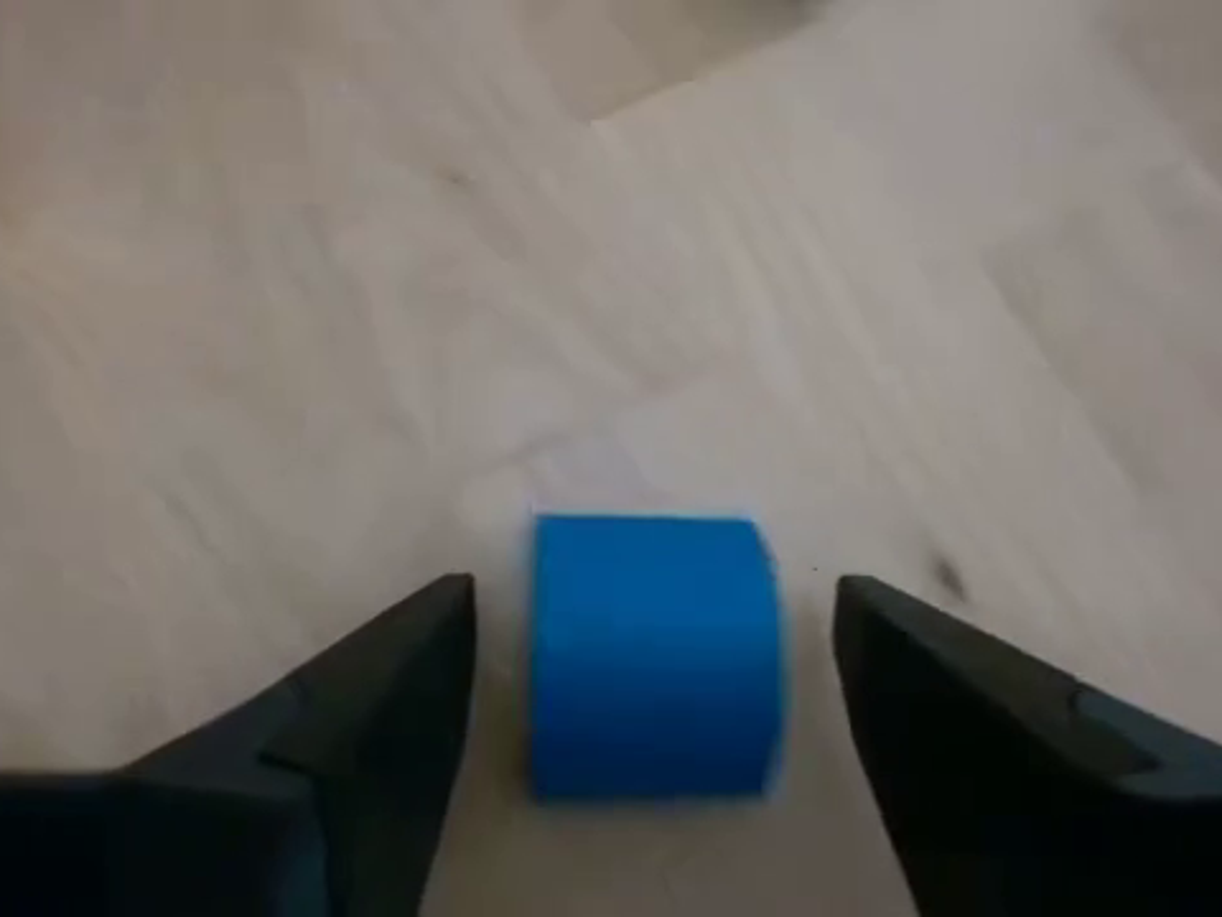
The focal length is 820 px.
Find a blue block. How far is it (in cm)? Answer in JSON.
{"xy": [650, 648], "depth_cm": 9.4}
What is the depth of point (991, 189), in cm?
13.8
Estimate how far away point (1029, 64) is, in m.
0.145
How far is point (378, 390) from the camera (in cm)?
12.2
